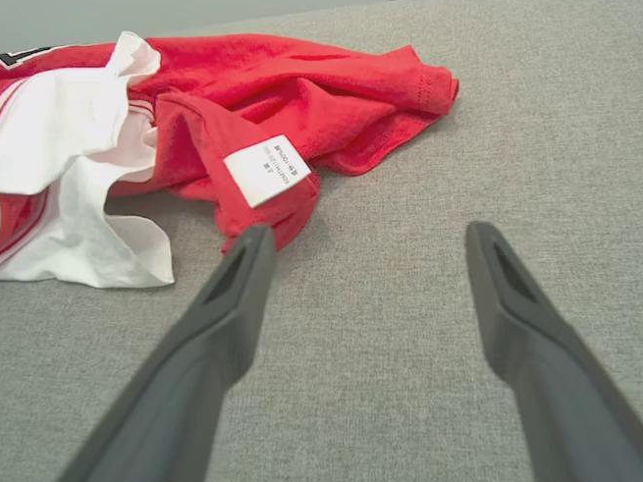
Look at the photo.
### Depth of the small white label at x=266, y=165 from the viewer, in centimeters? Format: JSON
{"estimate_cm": 22.3}

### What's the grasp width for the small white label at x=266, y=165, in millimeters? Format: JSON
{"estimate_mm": 32}

